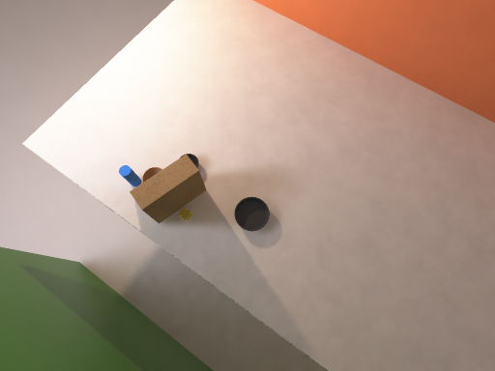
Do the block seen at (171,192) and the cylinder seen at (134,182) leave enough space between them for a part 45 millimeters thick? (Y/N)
Y
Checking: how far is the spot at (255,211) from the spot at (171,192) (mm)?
~218 millimeters
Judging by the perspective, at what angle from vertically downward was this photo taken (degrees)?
~20 degrees
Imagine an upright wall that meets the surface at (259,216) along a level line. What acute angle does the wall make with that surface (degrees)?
~89 degrees
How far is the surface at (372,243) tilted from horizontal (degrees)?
~0 degrees
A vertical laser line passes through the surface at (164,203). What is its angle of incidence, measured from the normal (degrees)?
~90 degrees
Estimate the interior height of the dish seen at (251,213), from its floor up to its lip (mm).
~16 millimeters
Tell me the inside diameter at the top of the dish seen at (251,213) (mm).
~81 millimeters
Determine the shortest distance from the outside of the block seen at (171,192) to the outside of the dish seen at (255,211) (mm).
~91 millimeters
